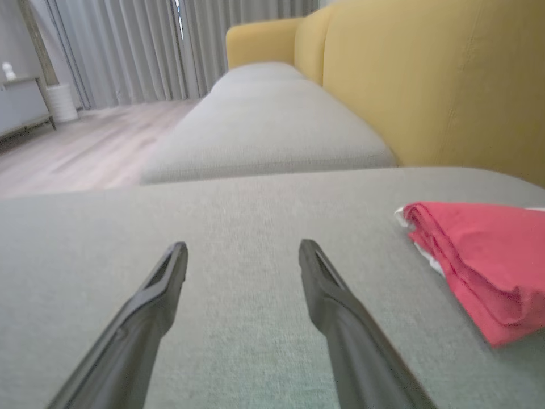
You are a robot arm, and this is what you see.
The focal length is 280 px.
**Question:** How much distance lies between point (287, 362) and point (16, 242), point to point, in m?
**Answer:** The distance is about 0.314 m.

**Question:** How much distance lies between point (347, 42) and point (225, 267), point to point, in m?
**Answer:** The distance is about 1.077 m.

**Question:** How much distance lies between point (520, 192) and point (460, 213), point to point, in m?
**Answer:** The distance is about 0.211 m.

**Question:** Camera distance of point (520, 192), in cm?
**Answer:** Somewhere near 36.2 cm.

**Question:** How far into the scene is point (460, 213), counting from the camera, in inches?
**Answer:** That's 8.8 in.

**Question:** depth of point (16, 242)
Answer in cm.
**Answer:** Point (16, 242) sits about 27.0 cm away.

